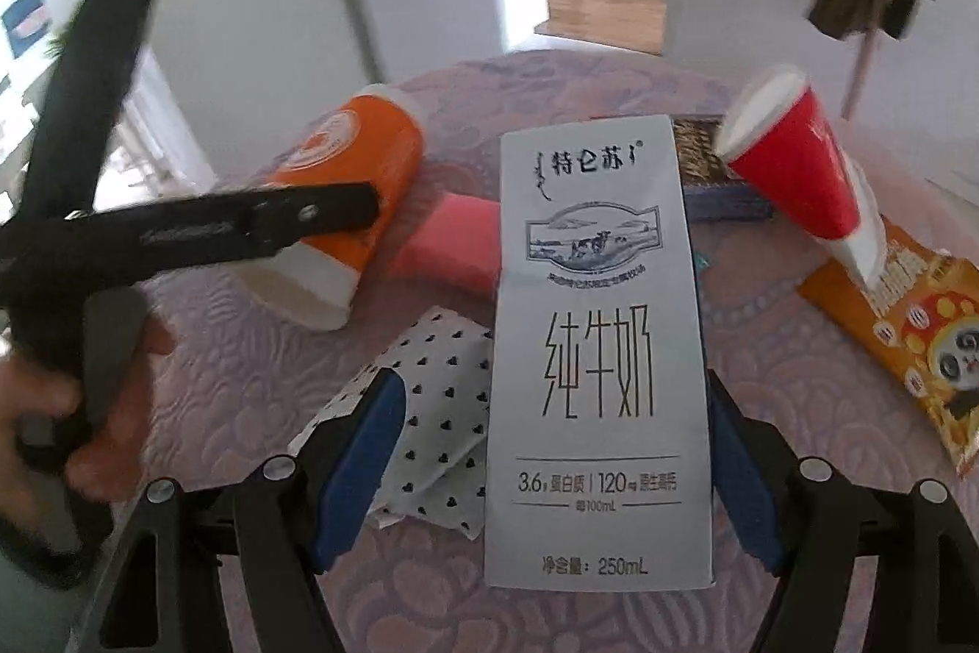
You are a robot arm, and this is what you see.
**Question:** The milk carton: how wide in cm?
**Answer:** Around 5.2 centimetres

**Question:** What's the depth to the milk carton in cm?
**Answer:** Around 10.9 centimetres

